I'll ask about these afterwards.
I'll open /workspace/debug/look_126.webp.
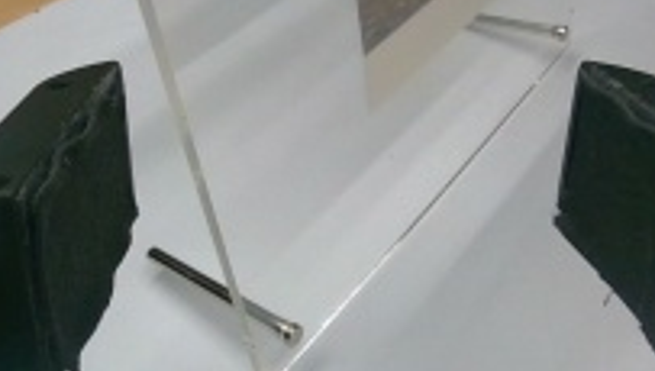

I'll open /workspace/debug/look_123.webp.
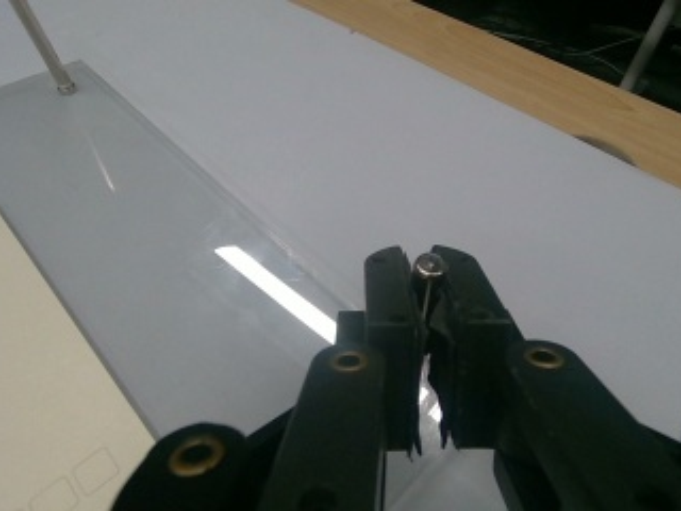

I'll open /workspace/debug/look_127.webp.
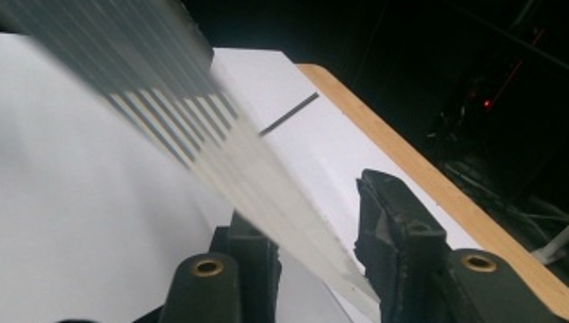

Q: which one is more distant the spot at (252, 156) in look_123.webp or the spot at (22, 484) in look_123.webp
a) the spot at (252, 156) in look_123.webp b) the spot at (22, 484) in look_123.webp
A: a)
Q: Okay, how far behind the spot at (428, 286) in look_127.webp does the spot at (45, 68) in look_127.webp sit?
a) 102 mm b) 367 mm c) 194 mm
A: b)
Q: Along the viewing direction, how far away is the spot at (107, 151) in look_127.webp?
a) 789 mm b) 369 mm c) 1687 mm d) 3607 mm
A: b)
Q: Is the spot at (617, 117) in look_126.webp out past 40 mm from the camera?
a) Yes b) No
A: a)
